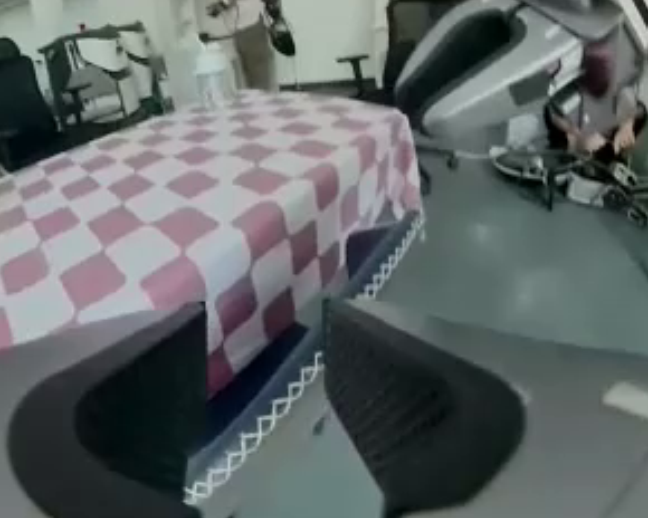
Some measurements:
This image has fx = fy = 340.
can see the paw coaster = No.
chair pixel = (x=12, y=106)
